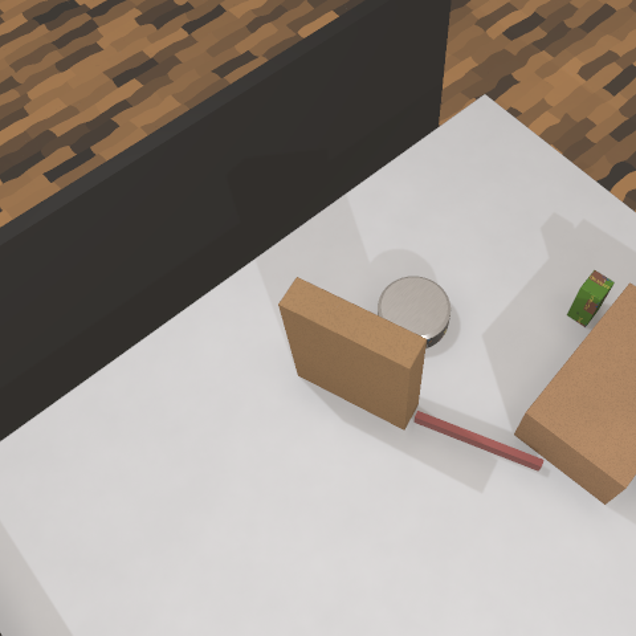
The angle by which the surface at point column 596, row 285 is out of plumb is 90 deg.
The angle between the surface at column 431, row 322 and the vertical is 89 deg.
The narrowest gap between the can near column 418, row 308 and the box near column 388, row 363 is 5.1 centimetres.
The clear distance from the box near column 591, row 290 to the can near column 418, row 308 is 14.1 centimetres.
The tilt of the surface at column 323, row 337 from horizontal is 90 deg.
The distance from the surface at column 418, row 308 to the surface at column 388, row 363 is 18.6 centimetres.
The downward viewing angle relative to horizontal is 63 deg.
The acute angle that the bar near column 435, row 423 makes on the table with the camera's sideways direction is 25 deg.
